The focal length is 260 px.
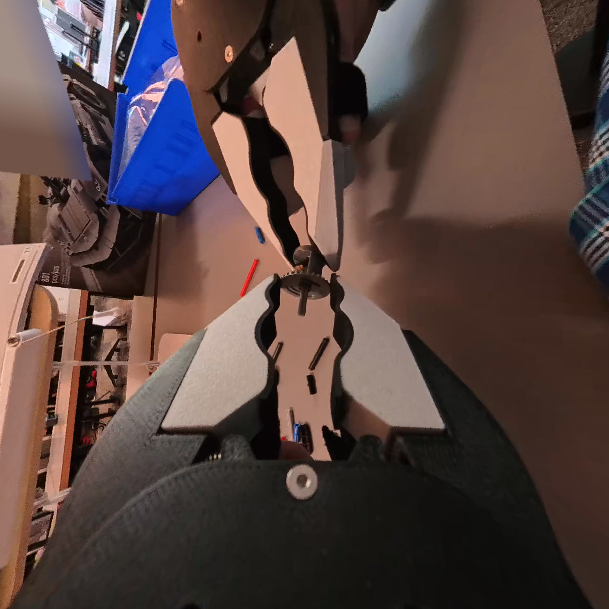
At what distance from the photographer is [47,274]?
461mm

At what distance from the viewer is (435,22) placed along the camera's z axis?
0.171 m

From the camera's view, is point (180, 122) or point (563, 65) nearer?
point (563, 65)

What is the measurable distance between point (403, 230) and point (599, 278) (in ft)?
0.315

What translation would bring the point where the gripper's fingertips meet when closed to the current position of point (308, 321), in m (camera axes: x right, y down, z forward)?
(0.003, 0.031, 0.072)

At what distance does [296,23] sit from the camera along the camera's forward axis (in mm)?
102

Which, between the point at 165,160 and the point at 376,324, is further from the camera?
the point at 165,160

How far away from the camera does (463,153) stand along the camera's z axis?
0.497ft

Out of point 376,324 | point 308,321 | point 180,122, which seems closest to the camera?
point 376,324

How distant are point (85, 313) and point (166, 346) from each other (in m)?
1.368

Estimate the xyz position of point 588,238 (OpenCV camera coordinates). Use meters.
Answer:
(0.110, -0.026, 0.099)

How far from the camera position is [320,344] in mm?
206

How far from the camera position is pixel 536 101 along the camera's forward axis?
0.131 meters

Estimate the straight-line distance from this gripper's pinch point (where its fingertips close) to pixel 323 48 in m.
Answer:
0.099

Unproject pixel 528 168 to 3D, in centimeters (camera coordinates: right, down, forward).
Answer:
(11.4, -6.9, 13.0)

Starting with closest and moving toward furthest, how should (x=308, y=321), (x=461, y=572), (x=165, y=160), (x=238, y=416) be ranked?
(x=461, y=572) → (x=238, y=416) → (x=308, y=321) → (x=165, y=160)

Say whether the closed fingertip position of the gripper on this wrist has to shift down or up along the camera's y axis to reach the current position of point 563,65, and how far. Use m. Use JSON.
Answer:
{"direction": "up", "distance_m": 0.106}

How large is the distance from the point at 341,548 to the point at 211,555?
0.021m

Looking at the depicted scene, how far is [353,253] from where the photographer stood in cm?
19.8

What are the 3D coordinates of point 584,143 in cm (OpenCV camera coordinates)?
(13.1, -7.5, 12.0)

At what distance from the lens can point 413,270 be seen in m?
0.165

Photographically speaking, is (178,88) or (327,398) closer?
(327,398)

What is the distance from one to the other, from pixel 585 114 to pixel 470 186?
50 millimetres

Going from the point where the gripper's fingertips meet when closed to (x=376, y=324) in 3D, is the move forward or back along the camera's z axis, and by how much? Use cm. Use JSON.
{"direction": "back", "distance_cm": 5.6}

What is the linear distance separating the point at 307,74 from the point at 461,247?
4.60 inches

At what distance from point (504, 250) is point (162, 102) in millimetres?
313

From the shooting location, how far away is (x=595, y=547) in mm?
103
